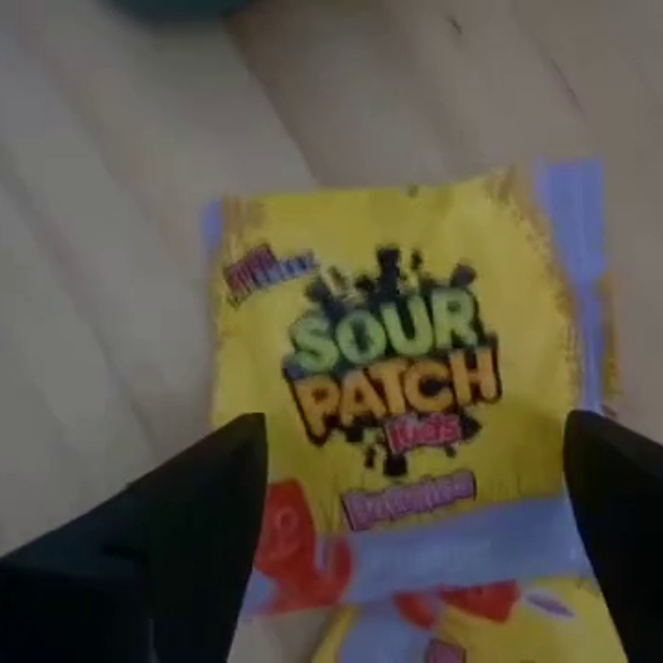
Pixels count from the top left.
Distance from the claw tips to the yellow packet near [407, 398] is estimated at 0.7 centimetres.
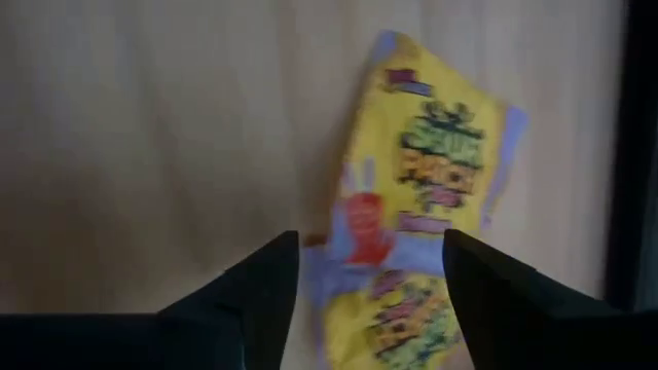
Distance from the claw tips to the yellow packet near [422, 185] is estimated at 3.3 centimetres.
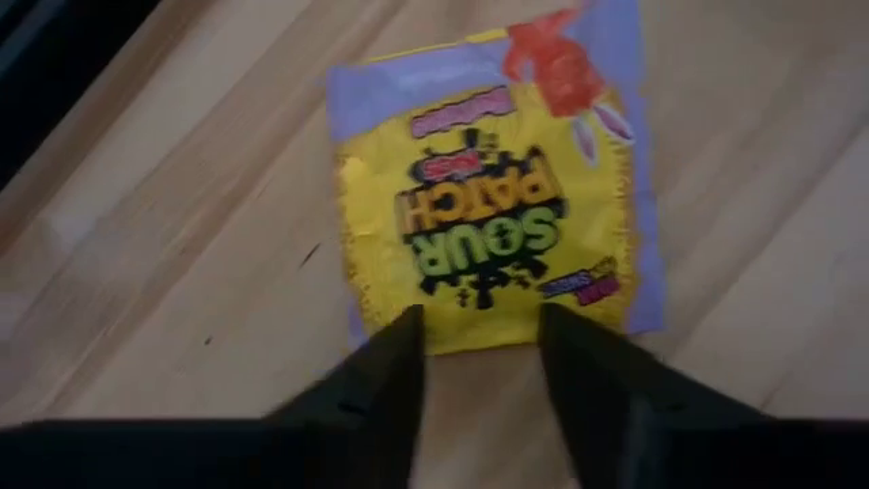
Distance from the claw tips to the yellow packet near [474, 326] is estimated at 0.9 centimetres.
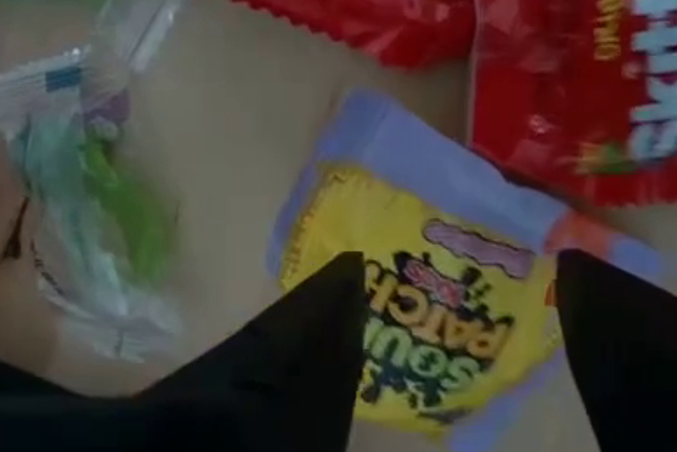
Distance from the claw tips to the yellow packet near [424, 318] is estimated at 1.3 centimetres.
